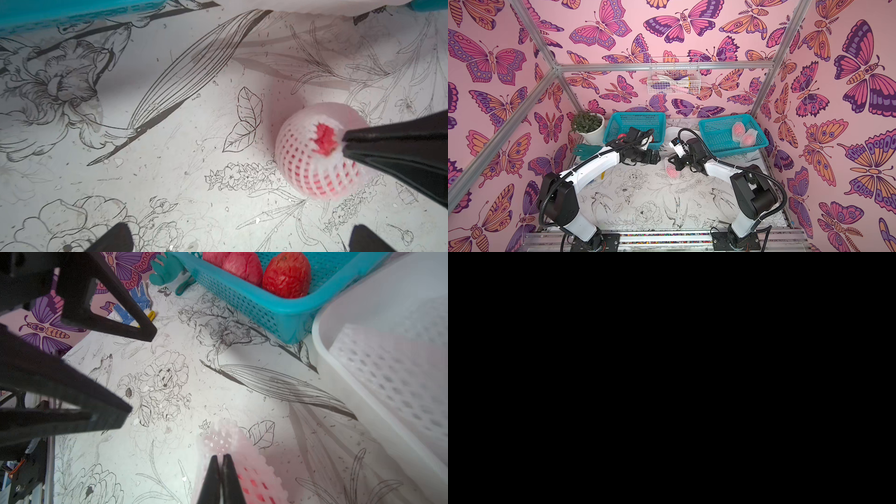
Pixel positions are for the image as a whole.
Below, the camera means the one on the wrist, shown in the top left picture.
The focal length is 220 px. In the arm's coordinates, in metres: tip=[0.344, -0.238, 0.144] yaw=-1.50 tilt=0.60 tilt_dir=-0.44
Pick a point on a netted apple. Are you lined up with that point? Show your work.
Netted apple: at (302, 163)
Spot straight below the gripper: (199, 173)
Gap right in the picture ≈ 0.072 m
Gap up in the picture ≈ 0.015 m
Picture right, in the arm's axes = (cos(yaw), sin(yaw)) = (cos(-1.50), sin(-1.50)) = (0.071, -0.997)
Picture up, in the arm's axes = (-sin(yaw), cos(yaw)) = (0.997, 0.071)
Move = gap right × picture right + gap up × picture up = 0.072 × (0.071, -0.997) + 0.015 × (0.997, 0.071) = (0.020, -0.071) m
New position = tip + move = (0.344, -0.238) + (0.020, -0.071) = (0.364, -0.309) m
Length of the move = √(0.020² + (-0.071)²) = 0.074 m
Lined up (within 0.02 m)? 0.074 ≥ 0.02, so no
